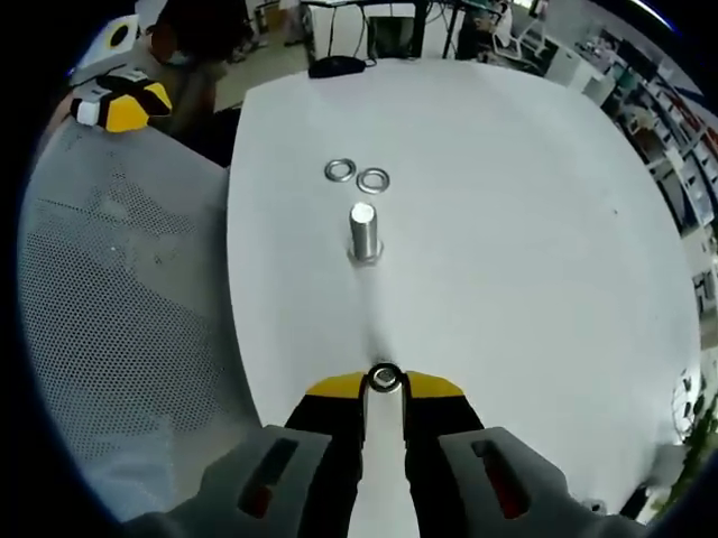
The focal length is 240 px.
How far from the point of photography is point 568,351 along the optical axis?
18.5 cm

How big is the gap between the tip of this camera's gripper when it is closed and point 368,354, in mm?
66

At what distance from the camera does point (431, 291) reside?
20.7 centimetres

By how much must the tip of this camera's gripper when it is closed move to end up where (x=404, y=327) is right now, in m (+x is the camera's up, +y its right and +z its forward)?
(0.006, 0.012, 0.069)

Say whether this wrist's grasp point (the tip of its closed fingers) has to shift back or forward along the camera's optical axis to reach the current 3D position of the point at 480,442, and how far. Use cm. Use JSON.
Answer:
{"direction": "back", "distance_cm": 7.9}

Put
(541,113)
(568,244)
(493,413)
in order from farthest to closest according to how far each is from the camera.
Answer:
1. (541,113)
2. (568,244)
3. (493,413)

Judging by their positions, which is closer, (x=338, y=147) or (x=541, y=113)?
(x=338, y=147)

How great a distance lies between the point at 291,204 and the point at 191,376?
0.20 metres

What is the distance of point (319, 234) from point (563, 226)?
0.30m

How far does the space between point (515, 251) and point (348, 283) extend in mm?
175

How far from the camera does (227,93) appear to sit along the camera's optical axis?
5.227 ft

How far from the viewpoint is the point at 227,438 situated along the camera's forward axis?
156 mm

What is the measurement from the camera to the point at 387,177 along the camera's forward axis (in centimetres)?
24.7

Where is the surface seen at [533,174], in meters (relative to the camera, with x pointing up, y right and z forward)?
(0.134, 0.219, 0.260)

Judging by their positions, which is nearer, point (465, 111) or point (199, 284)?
point (199, 284)

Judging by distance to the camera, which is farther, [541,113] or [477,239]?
[541,113]

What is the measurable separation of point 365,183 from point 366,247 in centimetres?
9.4

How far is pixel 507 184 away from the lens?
0.821 feet

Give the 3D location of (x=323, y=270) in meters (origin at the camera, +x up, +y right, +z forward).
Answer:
(-0.001, -0.048, 0.212)

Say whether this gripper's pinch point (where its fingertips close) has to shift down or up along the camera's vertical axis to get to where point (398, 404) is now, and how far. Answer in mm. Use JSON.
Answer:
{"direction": "down", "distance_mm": 57}

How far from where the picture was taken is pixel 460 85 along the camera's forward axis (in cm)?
33.3

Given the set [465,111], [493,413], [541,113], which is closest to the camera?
[493,413]

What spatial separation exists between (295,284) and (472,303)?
0.534 feet

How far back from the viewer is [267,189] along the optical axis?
0.24 m

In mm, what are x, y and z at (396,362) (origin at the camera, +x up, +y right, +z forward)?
(-77, 16, 187)

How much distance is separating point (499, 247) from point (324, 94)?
0.35m

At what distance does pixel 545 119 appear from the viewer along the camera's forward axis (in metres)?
0.32
